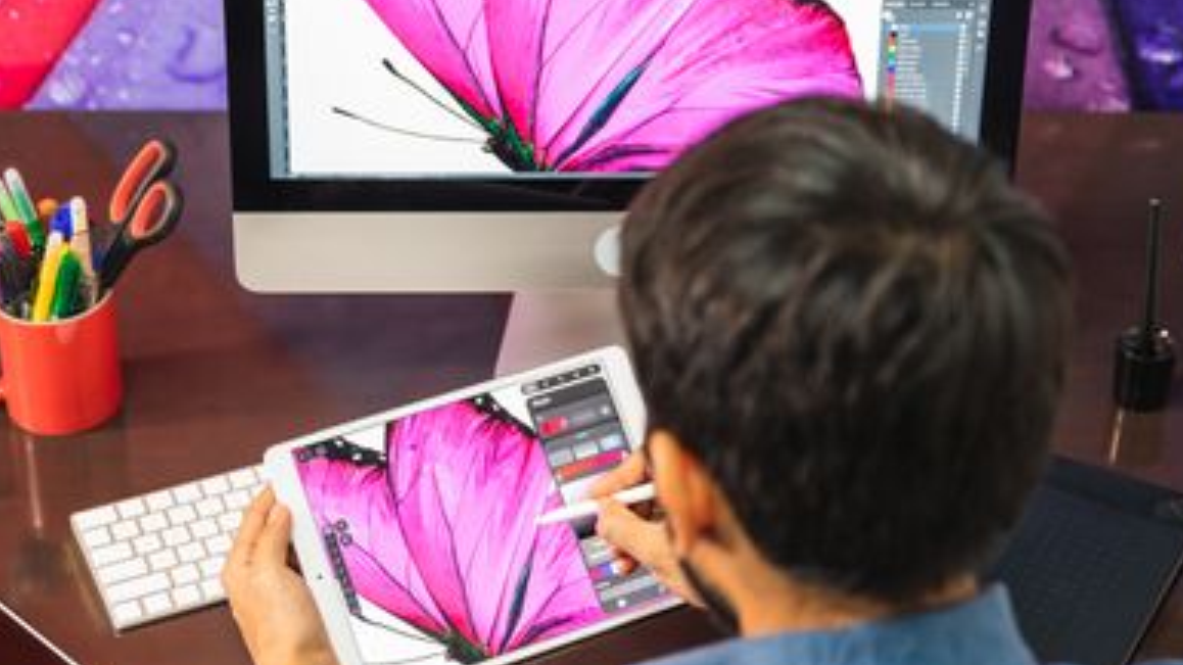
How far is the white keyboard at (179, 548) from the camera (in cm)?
139.3
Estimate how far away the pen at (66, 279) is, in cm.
146.9
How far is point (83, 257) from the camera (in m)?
1.48
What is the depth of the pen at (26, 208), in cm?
147.6
